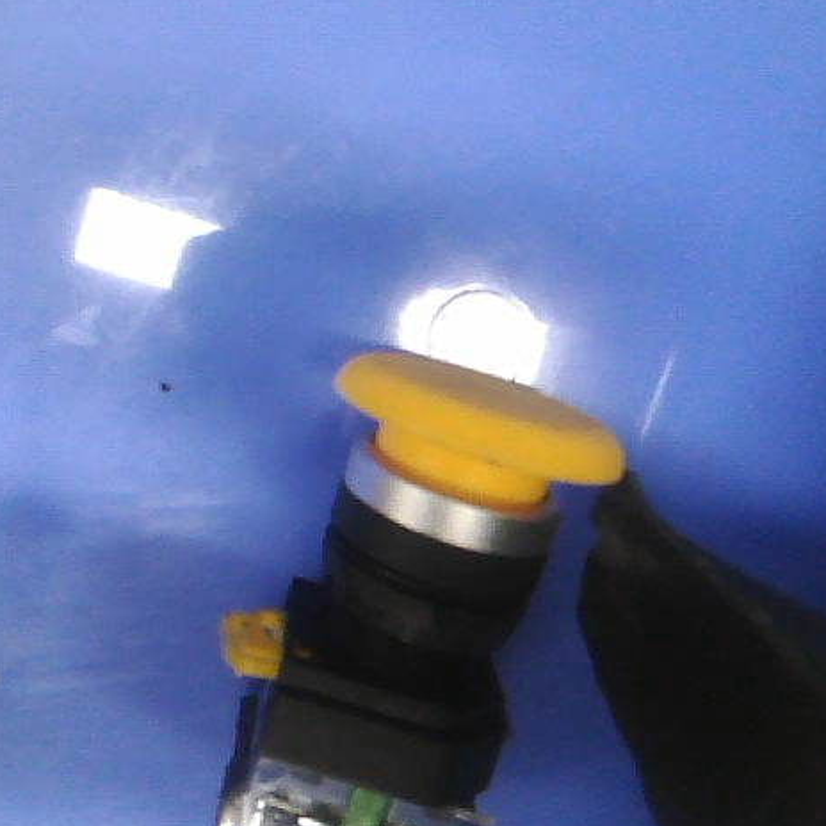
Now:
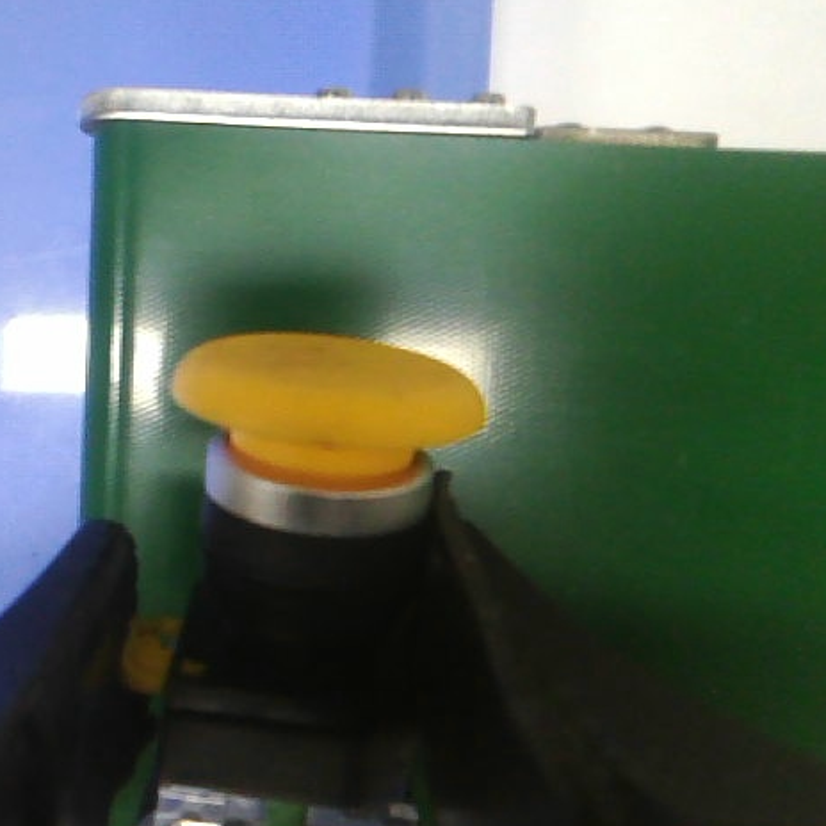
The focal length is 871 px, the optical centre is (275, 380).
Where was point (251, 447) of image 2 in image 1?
moved
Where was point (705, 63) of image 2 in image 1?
out of view
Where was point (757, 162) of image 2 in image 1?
out of view
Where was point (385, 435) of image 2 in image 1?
moved
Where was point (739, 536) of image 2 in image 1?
out of view
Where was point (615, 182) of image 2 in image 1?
out of view
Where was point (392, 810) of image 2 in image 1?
moved
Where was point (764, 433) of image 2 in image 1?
out of view
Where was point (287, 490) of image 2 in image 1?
moved
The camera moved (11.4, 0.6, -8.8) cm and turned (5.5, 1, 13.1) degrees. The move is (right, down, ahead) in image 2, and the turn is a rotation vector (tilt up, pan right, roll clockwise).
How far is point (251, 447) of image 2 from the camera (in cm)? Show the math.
In image 1: it moved, so can't triangulate
Depth by eye ≈ 11.0 cm
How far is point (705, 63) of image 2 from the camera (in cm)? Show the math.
In image 1: out of view, so can't triangulate
Depth by eye ≈ 22.3 cm
